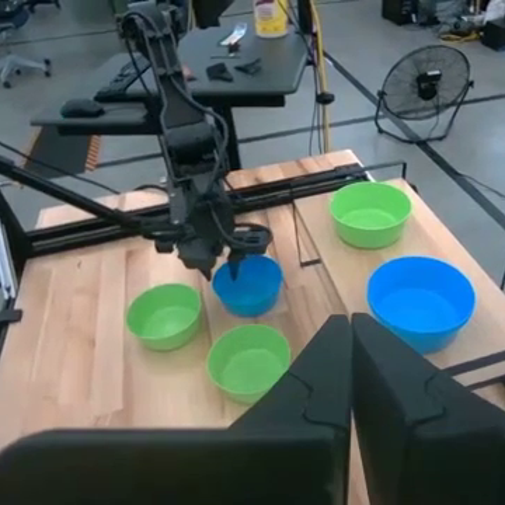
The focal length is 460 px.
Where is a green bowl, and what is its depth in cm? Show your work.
Pixel: (369, 205)
Edge pixels: (333, 216), (408, 216)
Span in the image = 408 − 333 = 75 px
Real span ≈ 11.1 cm
Distance = focal length × real span ÷ span in the image = 460 × 11.1 ÷ 75 = 68.1 cm
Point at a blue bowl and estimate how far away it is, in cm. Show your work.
Pixel: (421, 299)
Edge pixels: (382, 266), (459, 327)
Span in the image = √((459 − 382)² + (327 − 266)²) = 98 px
Real span ≈ 11.3 cm
Distance = focal length × real span ÷ span in the image = 460 × 11.3 ÷ 98 = 53.0 cm
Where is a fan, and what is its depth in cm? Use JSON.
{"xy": [428, 83], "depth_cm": 282.8}
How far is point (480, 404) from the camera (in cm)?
6.5
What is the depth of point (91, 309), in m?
0.791
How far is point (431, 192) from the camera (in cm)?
250.3
